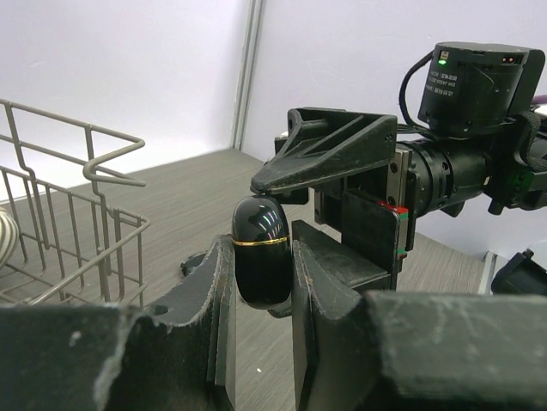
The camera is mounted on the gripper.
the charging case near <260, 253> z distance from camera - 12.3 centimetres
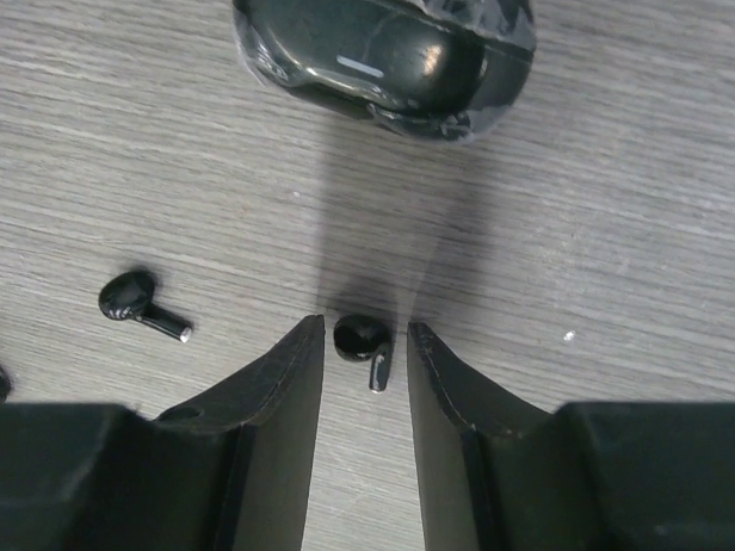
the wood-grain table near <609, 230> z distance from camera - 12.7 centimetres
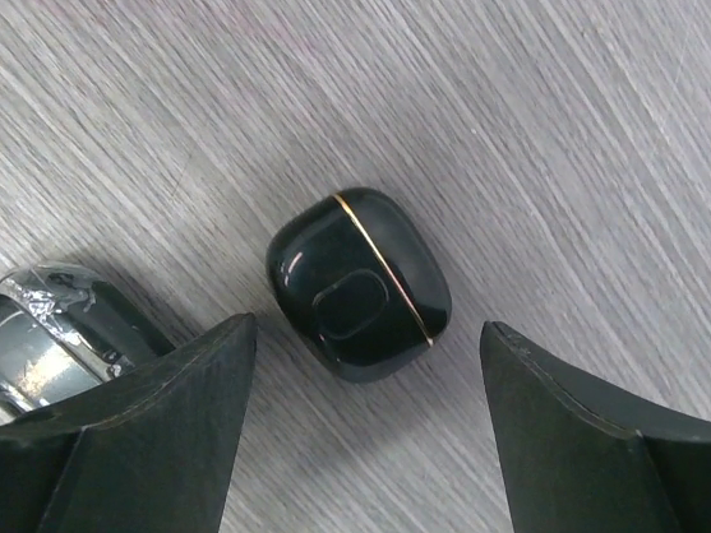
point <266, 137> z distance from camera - 15.0 centimetres
